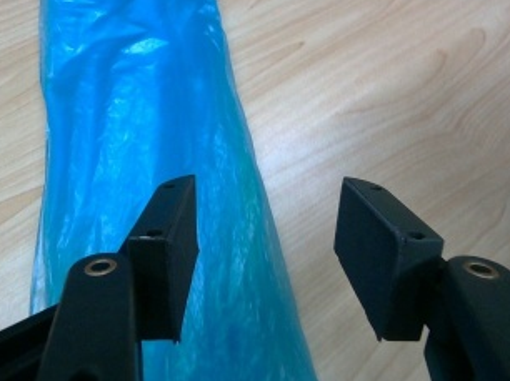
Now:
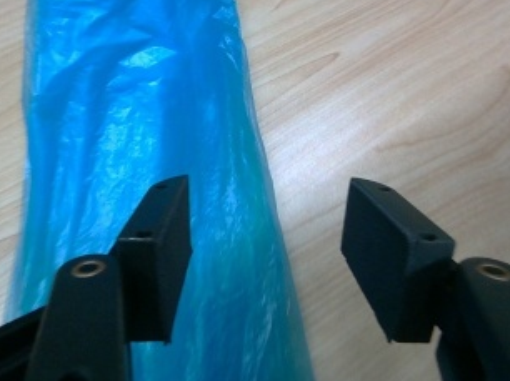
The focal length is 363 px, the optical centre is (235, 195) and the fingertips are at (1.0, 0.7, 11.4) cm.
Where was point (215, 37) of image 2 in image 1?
[200, 27]
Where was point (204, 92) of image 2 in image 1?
[193, 74]
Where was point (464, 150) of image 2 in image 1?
[407, 114]
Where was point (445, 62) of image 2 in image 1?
[391, 48]
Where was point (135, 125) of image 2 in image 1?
[136, 100]
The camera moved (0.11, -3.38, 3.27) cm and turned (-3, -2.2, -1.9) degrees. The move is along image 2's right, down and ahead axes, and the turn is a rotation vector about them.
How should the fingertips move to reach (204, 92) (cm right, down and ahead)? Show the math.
Same point in image 1: (193, 74)
Lens distortion: small
With the camera's turn undone = (193, 74) rotated by (3, 2.2, 1.9) degrees = (211, 52)
Disparity in y = 52 - 92 = -40 px
Pixels from centre = 52 - 195 = -143 px
Depth = (focal length × move down - pixels from centre × move ahead) / disparity = (363 × (-3.38) - (-143) × 3.27) / (-40) = (-1226.94 - (-467.61)) / (-40) = -759.33 / (-40) = 19.0 cm
Right of the camera = (x - centre x) × depth / focal length = (204 - 235) × 19.0 / 363 = -1.6 cm
Down from the camera = (y - centre y) × depth / focal length = (92 - 195) × 19.0 / 363 = -5.4 cm
Offset = (right, down, depth) - fingertips = (-1.6, -5.4, 19.0) - (1.0, 0.7, 11.4) = (-2.6, -6.1, 7.6) cm
Between the fingers? no
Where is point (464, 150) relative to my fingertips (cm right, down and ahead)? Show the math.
Same point in image 1: (407, 114)
Lens distortion: small
With the camera's turn undone = (407, 114) rotated by (3, 2.2, 1.9) degrees = (430, 98)
Disparity in y = 98 - 150 = -52 px
Pixels from centre = 98 - 195 = -97 px
Depth = (focal length × move down - pixels from centre × move ahead) / disparity = (363 × (-3.38) - (-97) × 3.27) / (-52) = (-1226.94 - (-317.19)) / (-52) = -909.75 / (-52) = 17.5 cm
Right of the camera = (x - centre x) × depth / focal length = (464 - 235) × 17.5 / 363 = 11.0 cm
Down from the camera = (y - centre y) × depth / focal length = (150 - 195) × 17.5 / 363 = -2.2 cm
Offset = (right, down, depth) - fingertips = (11.0, -2.2, 17.5) - (1.0, 0.7, 11.4) = (10.0, -2.9, 6.1) cm
Between the fingers? no
